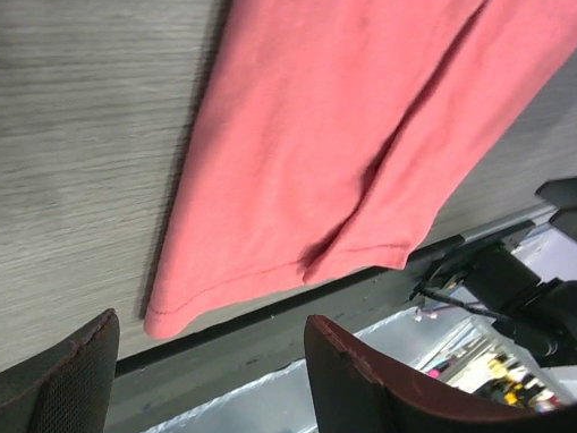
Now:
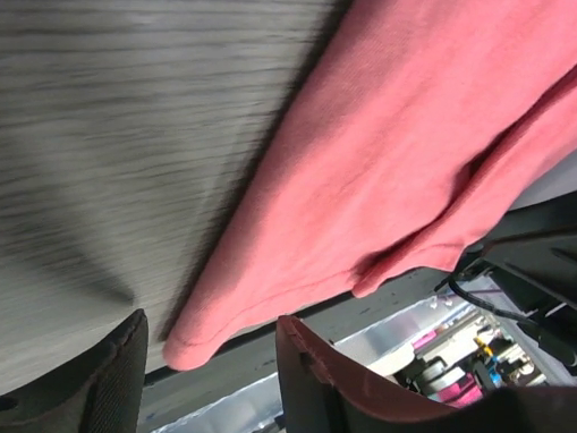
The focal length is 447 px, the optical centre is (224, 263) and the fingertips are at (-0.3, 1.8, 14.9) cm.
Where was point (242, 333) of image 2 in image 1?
[217, 323]
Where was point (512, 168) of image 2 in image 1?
[416, 170]
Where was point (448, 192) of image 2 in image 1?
[358, 189]
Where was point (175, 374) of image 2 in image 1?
[162, 360]
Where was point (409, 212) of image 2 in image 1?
[325, 204]
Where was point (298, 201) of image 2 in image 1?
[222, 186]
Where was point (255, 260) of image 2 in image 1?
[202, 241]
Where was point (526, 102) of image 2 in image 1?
[395, 116]
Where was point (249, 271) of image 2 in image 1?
[200, 251]
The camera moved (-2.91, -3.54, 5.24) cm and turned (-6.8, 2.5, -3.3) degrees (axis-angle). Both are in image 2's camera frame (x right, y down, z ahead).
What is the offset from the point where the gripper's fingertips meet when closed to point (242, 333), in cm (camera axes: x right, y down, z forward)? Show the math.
In image 1: (217, 323)
Lens distortion: small
Corrected for the turn = (217, 323) rotated by (6.8, -2.5, 3.3) degrees = (196, 269)
Shift in y = 269 - 333 = -64 px
Pixels from centre = 269 - 263 = 6 px
Depth = (focal length * move down - pixels from centre * move ahead) / shift = (447 * (-3.54) - 6 * 5.24) / (-64) = (-1582.38 - 31.44) / (-64) = -1613.82 / (-64) = 25.2 cm
Right of the camera = (x - centre x) * depth / focal length = (242 - 224) * 25.2 / 447 = 1.0 cm
Down from the camera = (y - centre y) * depth / focal length = (333 - 263) * 25.2 / 447 = 3.9 cm
Offset = (right, down, depth) - fingertips = (1.0, 3.9, 25.2) - (-0.3, 1.8, 14.9) = (1.3, 2.1, 10.3) cm
Between the fingers? no
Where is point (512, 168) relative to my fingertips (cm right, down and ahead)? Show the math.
In image 1: (416, 170)
Lens distortion: small
Corrected for the turn = (416, 170) rotated by (6.8, -2.5, 3.3) degrees = (405, 126)
Shift in x = 405 - 512 = -107 px
Pixels from centre = 405 - 224 = 181 px
Depth = (focal length * move right - pixels from centre * move ahead) / shift = (447 * (-2.91) - 181 * 5.24) / (-107) = (-1300.77 - 948.44) / (-107) = -2249.21 / (-107) = 21.0 cm
Right of the camera ~ 13.8 cm
Down from the camera ~ -4.5 cm
Offset = (right, down, depth) - fingertips = (13.8, -4.5, 21.0) - (-0.3, 1.8, 14.9) = (14.1, -6.3, 6.1) cm
Between the fingers? no
